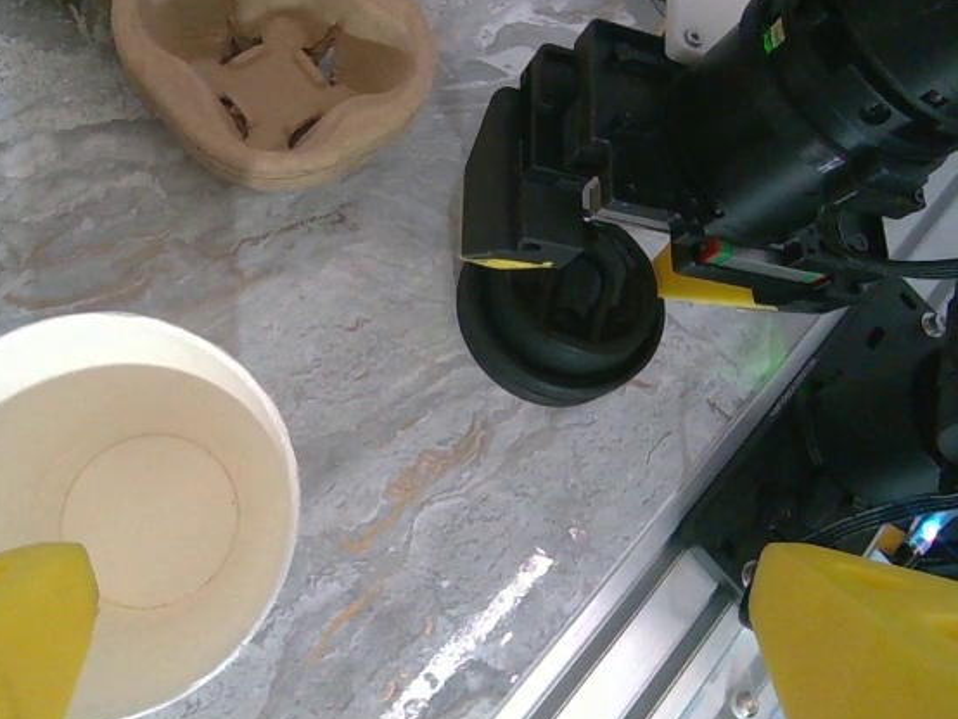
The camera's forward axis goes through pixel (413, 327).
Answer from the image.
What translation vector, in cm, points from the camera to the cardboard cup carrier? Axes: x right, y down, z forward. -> [-6.3, -11.2, 29.2]
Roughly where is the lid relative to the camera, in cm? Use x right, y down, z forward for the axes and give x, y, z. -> [5.9, 0.7, 27.1]
